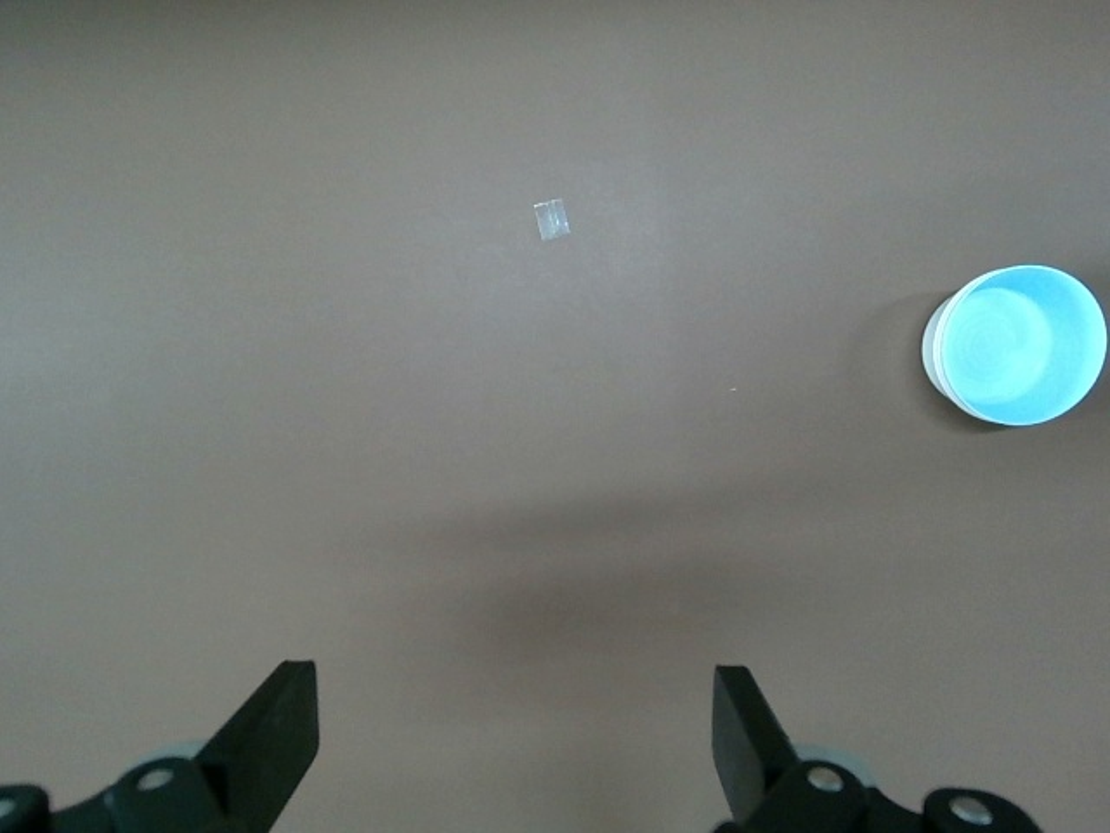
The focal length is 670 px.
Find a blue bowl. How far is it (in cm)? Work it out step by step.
Location: (1015, 346)
Edge pixels: (1014, 266), (1014, 424)
Size in pixels = 424 − 266 = 158 px
True size ≈ 12.0 cm
Distance = focal length × true size / size in pixels = 670 × 12.0 / 158 = 50.9 cm
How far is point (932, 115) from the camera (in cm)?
51.9
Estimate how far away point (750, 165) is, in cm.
53.0
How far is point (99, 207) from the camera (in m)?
0.559
